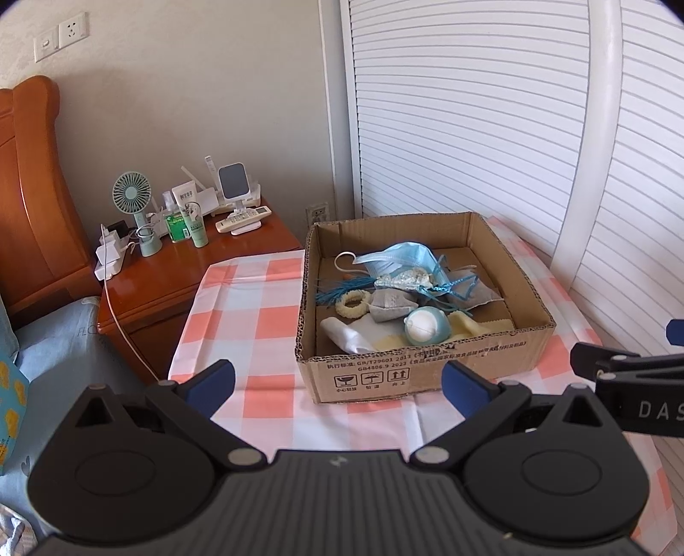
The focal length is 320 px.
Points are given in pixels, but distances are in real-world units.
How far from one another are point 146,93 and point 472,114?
81.4 cm

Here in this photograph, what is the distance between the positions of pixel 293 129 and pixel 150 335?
72.2 cm

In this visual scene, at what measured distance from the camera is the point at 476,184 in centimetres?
59.3

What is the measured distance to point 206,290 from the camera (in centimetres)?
47.9

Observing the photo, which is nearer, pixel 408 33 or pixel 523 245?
pixel 523 245

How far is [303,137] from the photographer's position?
93.2cm

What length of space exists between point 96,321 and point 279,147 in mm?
724

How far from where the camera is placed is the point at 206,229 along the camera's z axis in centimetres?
75.8

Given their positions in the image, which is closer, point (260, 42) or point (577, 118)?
point (577, 118)

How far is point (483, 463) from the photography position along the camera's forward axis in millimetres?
54

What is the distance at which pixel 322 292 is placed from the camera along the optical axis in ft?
1.393

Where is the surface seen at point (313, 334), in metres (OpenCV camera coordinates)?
(-0.027, 0.052, 0.354)

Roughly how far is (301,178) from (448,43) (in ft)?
2.157

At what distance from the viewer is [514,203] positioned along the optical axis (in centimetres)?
52.2

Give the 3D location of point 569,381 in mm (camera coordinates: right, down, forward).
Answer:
(268, 108, 284)

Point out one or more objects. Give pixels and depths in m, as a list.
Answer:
- green tube (198, 227): 0.666 m
- wooden nightstand (171, 272): 0.627 m
- white charger (109, 257): 0.625 m
- checked tablecloth (257, 317): 0.422 m
- remote control (244, 218): 0.721 m
- small green fan (133, 195): 0.620 m

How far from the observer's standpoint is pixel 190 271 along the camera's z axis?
62.1cm

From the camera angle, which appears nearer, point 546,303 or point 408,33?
point 546,303
